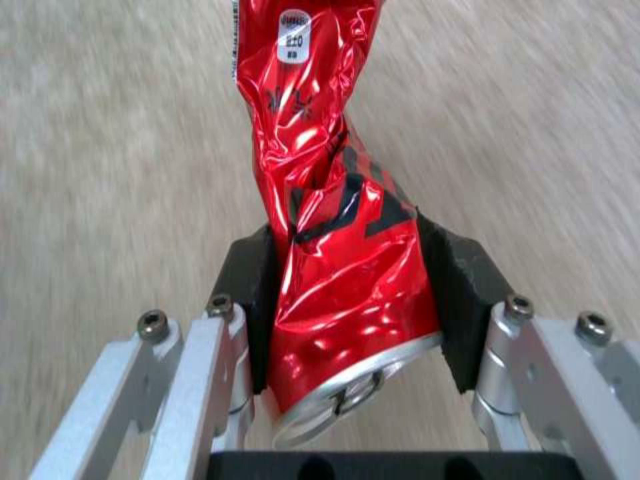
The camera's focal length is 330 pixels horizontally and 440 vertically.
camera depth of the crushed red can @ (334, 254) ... 3.8 inches
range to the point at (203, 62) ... 7.5 inches
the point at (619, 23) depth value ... 8.1 inches
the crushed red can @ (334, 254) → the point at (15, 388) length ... 6.6 inches
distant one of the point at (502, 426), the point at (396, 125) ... the point at (396, 125)
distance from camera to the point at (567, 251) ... 6.8 inches
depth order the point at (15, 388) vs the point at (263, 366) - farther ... the point at (15, 388)
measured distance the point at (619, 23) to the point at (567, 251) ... 4.9 inches
